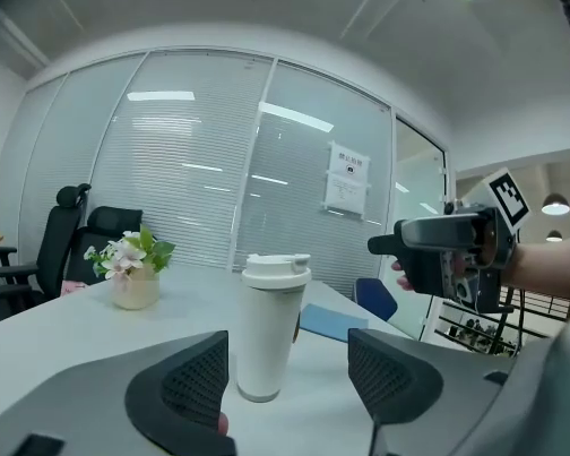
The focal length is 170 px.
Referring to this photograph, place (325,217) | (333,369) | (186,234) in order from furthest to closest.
(325,217) > (186,234) > (333,369)

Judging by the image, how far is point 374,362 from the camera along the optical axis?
0.056 m

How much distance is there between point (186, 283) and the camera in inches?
23.50

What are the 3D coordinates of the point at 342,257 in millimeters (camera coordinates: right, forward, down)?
(371, 1059, 187)

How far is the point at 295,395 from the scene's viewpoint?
185 millimetres

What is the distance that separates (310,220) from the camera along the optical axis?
3.366ft

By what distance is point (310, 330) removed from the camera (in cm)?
38.6

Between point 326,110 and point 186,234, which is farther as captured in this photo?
point 326,110

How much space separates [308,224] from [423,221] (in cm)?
90.1

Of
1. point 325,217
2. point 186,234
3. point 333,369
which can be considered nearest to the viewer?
point 333,369

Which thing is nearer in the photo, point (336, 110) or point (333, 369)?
point (333, 369)

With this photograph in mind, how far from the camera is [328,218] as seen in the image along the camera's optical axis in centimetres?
104.8

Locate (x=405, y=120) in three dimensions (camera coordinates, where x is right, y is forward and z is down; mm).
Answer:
(1065, 1242, -1006)

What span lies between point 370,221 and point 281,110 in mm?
939

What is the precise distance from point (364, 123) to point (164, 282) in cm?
154.3

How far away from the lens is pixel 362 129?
1118 mm

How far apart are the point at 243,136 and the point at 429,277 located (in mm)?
1085

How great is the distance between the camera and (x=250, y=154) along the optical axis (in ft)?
3.163

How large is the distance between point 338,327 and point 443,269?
345 millimetres

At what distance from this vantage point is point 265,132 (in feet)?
3.242

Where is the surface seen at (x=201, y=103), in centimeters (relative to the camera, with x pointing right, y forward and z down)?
(-51.6, 91.3, -79.2)

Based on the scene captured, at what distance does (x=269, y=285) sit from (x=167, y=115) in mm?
1259
